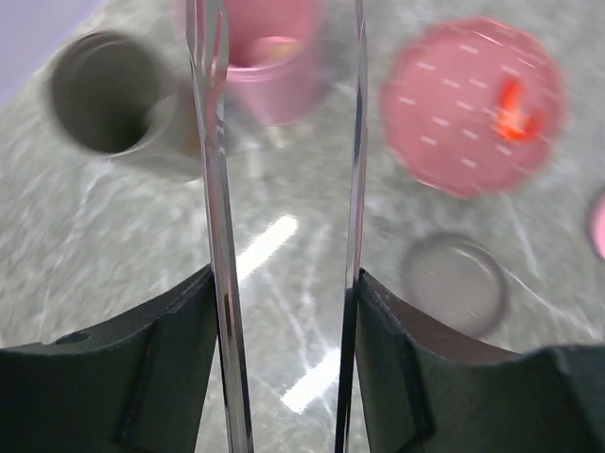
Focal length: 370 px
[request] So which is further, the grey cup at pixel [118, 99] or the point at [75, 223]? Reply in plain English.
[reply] That would be the point at [75, 223].
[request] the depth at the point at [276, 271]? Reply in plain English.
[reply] That's 17.3 in.
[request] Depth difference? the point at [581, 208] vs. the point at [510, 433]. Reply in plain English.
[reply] Roughly 14.7 in farther from the camera.
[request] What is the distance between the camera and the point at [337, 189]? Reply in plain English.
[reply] Roughly 17.1 in.
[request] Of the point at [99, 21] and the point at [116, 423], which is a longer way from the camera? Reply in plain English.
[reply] I think the point at [99, 21].
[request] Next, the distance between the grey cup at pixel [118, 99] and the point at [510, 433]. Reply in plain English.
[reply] About 16.6 in apart.
